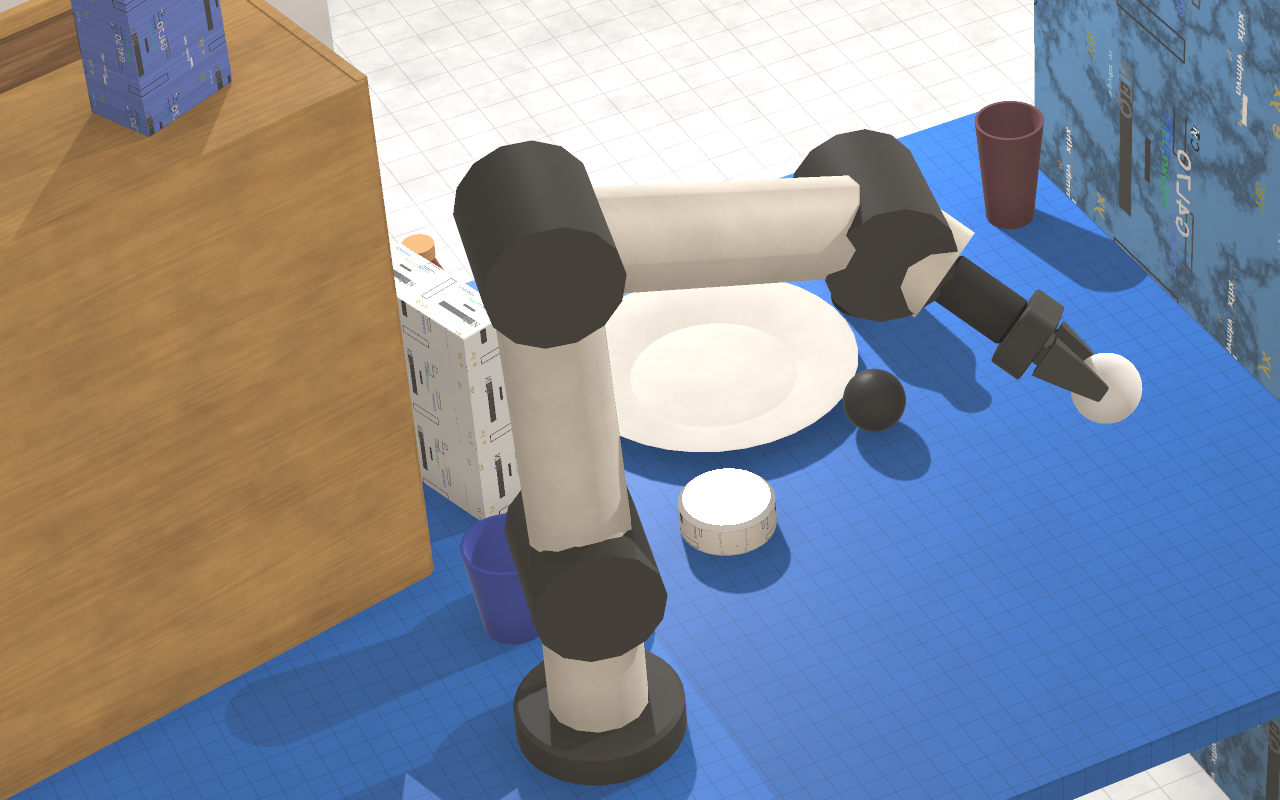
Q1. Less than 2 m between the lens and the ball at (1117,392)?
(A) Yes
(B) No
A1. B

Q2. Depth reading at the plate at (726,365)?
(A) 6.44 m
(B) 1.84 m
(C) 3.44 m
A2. C

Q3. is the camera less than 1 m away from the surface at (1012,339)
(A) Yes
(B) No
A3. B

